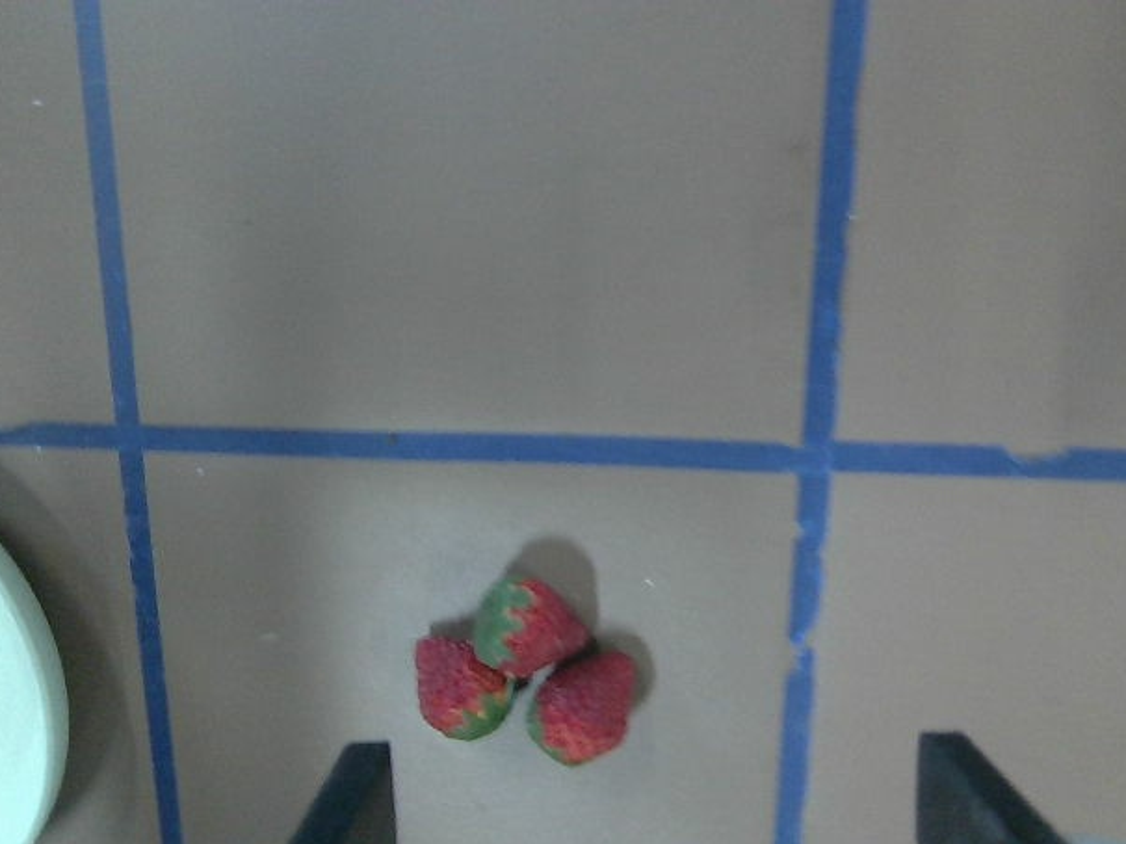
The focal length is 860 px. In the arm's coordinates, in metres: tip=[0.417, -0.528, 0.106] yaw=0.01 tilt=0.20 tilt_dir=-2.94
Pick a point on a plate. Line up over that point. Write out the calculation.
Plate: pixel (26, 683)
Where the gripper would land: (698, 575)
Error right in the picture ≈ -0.254 m
Error up in the picture ≈ -0.049 m
Picture right, in the arm's axes = (cos(yaw), sin(yaw)) = (cos(0.01), sin(0.01)) = (1.000, 0.010)
Picture up, in the arm's axes = (-sin(yaw), cos(yaw)) = (-0.010, 1.000)
Move = error right × picture right + error up × picture up = -0.254 × (1.000, 0.010) + (-0.049) × (-0.010, 1.000) = (-0.254, -0.052) m
Goal = tip + move = (0.417, -0.528) + (-0.254, -0.052) = (0.163, -0.580) m
Length of the move = √((-0.254)² + (-0.052)²) = 0.259 m
Lined up to begin with (within 0.02 m)? 0.259 ≥ 0.02, so no
